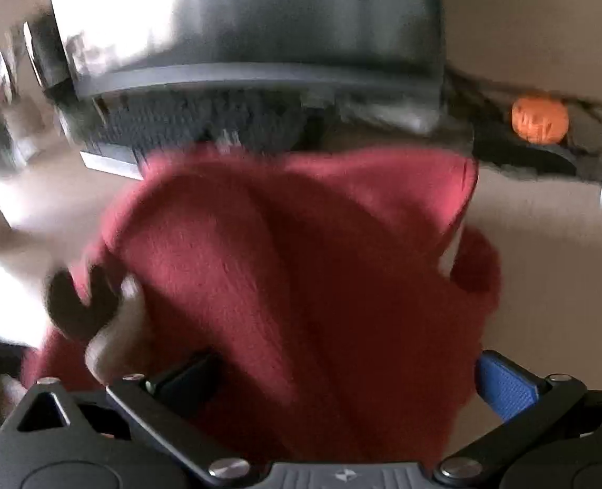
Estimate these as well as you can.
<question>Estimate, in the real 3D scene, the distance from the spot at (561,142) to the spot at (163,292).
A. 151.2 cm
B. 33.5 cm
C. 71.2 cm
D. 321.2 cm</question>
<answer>B</answer>
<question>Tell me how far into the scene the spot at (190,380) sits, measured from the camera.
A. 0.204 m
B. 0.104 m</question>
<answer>B</answer>
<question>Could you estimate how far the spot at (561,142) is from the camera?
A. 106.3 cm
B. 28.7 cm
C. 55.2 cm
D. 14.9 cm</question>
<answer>B</answer>
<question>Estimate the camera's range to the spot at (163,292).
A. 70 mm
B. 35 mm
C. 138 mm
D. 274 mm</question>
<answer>C</answer>
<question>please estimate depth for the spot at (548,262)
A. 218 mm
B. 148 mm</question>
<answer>A</answer>
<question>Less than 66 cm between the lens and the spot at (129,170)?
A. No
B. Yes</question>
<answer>B</answer>
